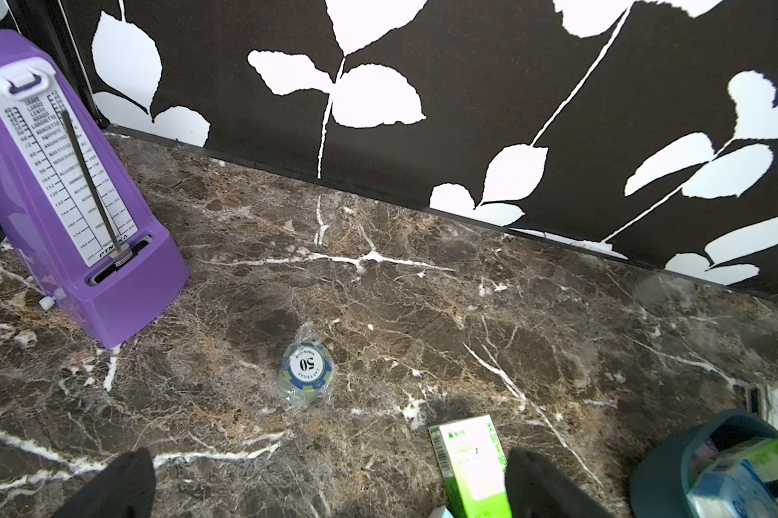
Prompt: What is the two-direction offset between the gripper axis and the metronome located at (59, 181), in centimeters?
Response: left 16.7; up 3.6

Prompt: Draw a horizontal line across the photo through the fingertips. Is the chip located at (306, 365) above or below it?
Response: above

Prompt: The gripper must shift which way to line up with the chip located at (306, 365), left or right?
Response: left

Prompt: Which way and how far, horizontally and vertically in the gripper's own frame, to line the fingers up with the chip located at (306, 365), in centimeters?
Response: left 2.5; down 10.1

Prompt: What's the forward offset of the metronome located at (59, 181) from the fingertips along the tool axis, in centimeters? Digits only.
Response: 15.0

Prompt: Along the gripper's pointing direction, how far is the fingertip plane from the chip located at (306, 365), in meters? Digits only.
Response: 0.154

